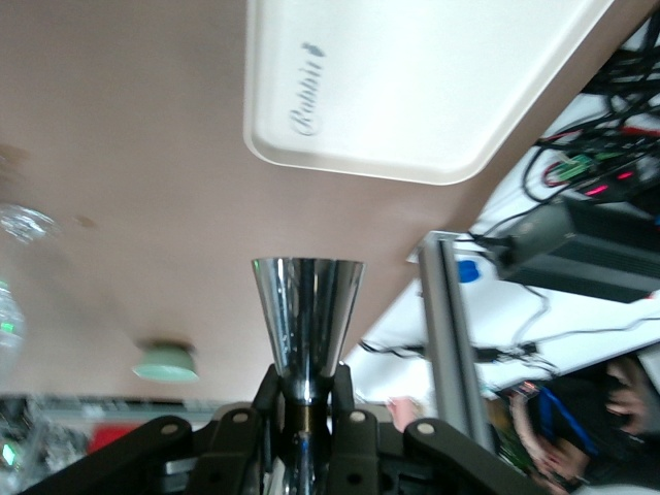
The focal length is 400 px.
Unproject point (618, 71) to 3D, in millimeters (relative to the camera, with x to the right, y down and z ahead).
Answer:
(215, -136, 299)

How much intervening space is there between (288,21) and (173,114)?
0.131 metres

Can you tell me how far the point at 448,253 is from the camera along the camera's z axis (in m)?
0.500

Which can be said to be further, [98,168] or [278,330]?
[98,168]

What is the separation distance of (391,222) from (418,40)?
227 mm

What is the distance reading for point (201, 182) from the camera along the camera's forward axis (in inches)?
16.19

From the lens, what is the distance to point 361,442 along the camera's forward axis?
102 millimetres

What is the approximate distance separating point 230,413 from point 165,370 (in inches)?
34.50

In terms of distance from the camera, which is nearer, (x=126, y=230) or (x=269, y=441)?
(x=269, y=441)

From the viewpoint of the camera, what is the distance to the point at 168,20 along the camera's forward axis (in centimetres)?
26.6

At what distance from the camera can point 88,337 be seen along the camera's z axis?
2.787ft

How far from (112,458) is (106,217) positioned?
1.414 feet

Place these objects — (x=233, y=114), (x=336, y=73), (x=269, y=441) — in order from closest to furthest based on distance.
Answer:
(x=269, y=441) → (x=336, y=73) → (x=233, y=114)

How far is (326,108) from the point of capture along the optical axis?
1.086ft

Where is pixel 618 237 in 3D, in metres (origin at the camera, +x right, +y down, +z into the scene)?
(0.315, -0.016, 0.438)

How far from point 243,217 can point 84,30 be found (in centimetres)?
23.4

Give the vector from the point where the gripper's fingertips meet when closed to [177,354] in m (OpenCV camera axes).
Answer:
(-0.336, 0.166, 0.724)

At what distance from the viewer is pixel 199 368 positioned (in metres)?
1.083

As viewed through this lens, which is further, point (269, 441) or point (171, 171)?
point (171, 171)

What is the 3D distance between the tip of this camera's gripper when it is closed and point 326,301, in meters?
0.059

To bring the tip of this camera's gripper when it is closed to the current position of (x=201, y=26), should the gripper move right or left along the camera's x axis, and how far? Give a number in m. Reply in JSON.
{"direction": "left", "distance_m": 0.079}

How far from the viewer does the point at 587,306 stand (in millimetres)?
734

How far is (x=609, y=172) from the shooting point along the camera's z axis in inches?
14.98

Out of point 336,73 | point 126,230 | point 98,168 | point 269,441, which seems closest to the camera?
point 269,441

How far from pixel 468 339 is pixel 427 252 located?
11.7 cm

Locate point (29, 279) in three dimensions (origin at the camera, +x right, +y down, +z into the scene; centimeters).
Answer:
(-46.3, 4.3, 60.4)

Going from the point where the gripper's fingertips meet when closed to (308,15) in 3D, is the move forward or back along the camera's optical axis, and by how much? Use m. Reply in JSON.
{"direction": "forward", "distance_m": 0.100}
